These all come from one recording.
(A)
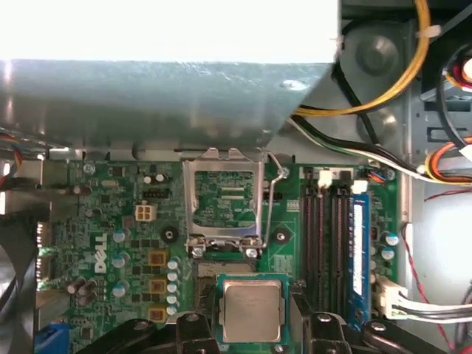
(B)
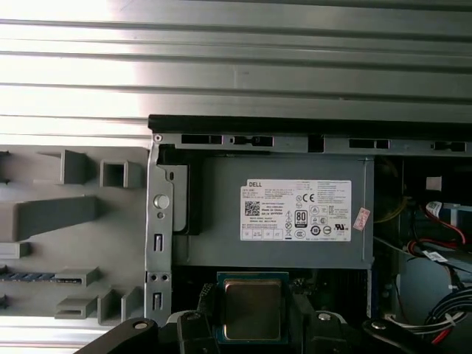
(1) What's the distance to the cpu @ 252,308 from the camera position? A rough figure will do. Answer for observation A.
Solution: 6 inches
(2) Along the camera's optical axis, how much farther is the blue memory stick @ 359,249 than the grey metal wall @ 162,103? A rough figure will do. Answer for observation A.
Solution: 3 inches
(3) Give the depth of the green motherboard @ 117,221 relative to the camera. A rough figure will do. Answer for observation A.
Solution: 8 inches
